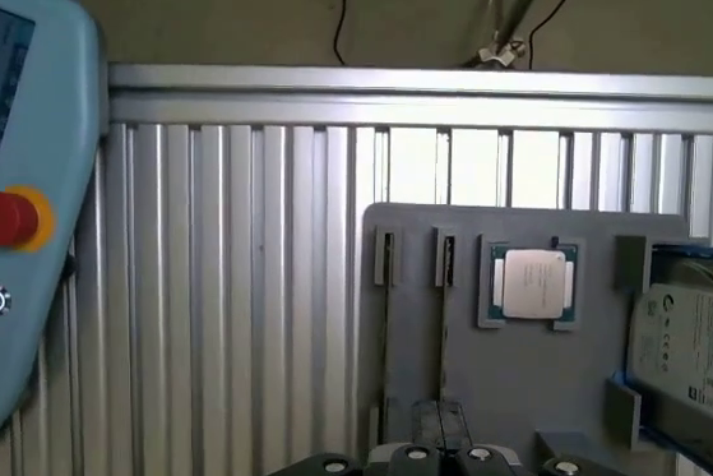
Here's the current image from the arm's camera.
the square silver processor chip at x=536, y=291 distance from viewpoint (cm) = 30.6
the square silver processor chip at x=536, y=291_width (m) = 0.040
